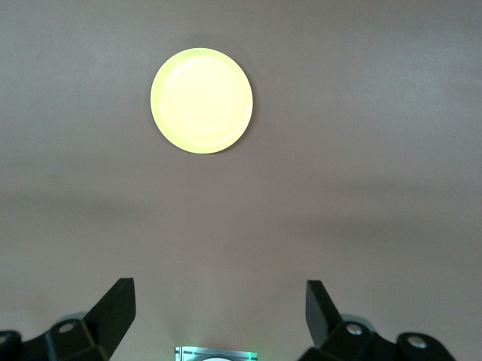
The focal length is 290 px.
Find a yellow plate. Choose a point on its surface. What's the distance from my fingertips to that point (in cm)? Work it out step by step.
Where the fingertips would meet: pixel (223, 287), depth: about 16.4 cm
Yellow plate: pixel (201, 95), depth: about 53.7 cm
Ahead = object depth - fingertip depth = 53.7 - 16.4 = 37.3 cm
Right of the fingertips: about -6.6 cm
Down from the fingertips: about -21.8 cm
Distance = sqrt(ahead^2 + right^2 + down^2) = sqrt(37.3^2 + (-6.6)^2 + (-21.8)^2) = 43.7 cm
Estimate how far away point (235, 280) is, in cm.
63.3
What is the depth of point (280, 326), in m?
0.658
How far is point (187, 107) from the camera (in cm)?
54.2
